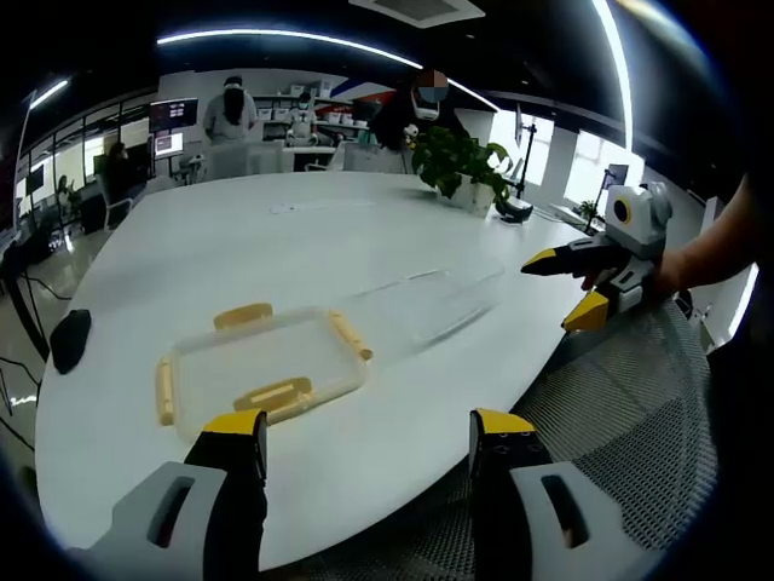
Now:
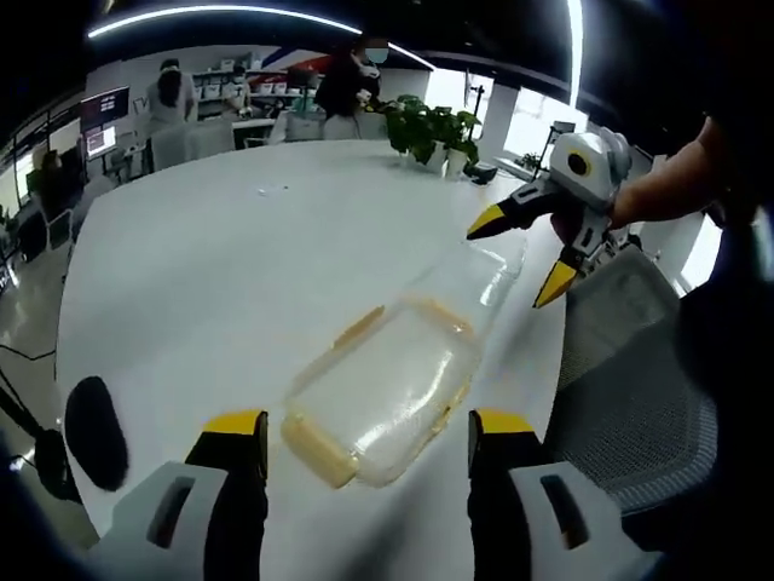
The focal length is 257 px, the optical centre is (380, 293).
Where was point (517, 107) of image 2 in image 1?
[576, 151]
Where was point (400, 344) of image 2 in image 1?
[284, 344]
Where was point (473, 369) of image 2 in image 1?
[343, 390]
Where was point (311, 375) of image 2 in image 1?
[201, 345]
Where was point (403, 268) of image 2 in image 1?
[343, 284]
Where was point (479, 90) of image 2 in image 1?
[531, 129]
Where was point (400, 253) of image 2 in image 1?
[352, 271]
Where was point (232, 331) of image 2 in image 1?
[178, 304]
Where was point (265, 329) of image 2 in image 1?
[196, 308]
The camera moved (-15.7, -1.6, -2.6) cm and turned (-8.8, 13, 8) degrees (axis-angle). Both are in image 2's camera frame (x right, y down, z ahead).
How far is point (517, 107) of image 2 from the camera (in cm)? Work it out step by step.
Match in image 1: (576, 151)
Lens distortion: too large to triangulate
Depth ≈ 390.9 cm
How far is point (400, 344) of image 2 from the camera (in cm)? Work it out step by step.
Match in image 1: (284, 344)
Lens distortion: small
Corrected for the turn = (284, 344) rotated by (8.8, -13, -8) degrees = (220, 326)
Disparity in x = 220 - 400 = -180 px
Pixels from centre = 220 - 380 = -160 px
Depth = (focal length × move right - pixels from centre × move ahead) / disparity = (257 × (-15.7) - (-160) × (-2.6)) / (-180) = (-4034.9 - 416) / (-180) = -4450.9 / (-180) = 24.7 cm
